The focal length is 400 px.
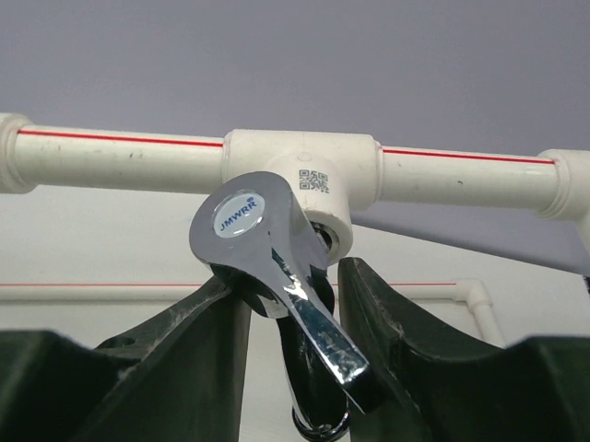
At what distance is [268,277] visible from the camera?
0.311ft

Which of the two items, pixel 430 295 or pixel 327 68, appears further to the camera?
pixel 430 295

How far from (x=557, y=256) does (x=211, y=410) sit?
0.703 m

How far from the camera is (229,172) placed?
0.162 m

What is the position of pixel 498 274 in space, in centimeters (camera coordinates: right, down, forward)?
(32.9, 8.7, 63.4)

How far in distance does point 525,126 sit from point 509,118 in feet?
0.079

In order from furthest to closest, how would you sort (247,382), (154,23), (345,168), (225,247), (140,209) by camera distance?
(140,209) → (154,23) → (247,382) → (345,168) → (225,247)

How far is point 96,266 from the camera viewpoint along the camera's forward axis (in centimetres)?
59.0

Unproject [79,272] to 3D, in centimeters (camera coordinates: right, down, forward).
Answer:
(-31.3, 7.4, 58.1)

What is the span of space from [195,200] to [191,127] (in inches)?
5.22

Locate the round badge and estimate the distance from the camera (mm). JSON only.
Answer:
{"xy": [240, 212], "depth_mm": 109}

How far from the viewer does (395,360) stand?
0.063 metres

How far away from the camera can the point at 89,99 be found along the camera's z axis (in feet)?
2.143

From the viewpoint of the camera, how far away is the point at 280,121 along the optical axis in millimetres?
587

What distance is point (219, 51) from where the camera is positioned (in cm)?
53.5

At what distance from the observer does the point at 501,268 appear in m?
0.646

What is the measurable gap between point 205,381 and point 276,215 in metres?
0.046

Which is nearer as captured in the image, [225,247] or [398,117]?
[225,247]
